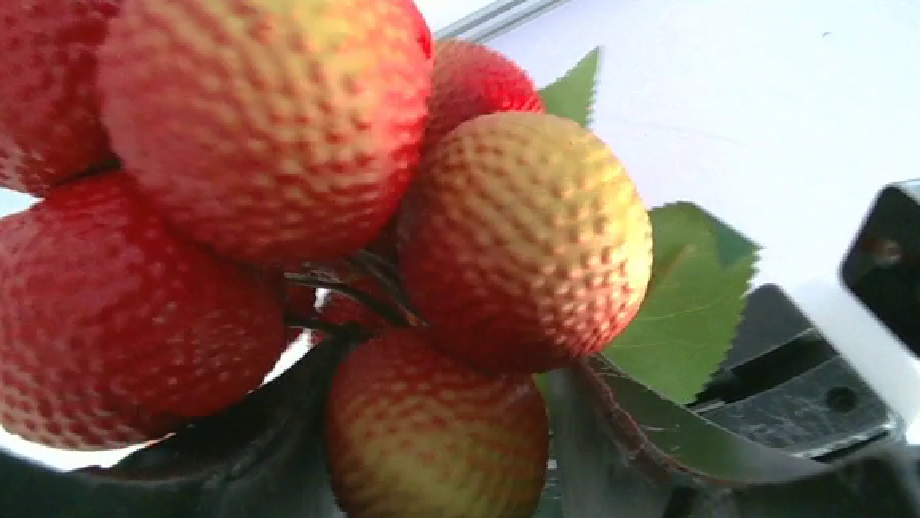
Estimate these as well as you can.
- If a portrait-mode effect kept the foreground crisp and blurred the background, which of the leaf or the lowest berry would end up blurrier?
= the leaf
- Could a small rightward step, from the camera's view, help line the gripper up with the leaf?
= yes
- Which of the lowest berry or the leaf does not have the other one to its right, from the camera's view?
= the leaf
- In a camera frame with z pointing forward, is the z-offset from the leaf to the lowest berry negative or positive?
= negative
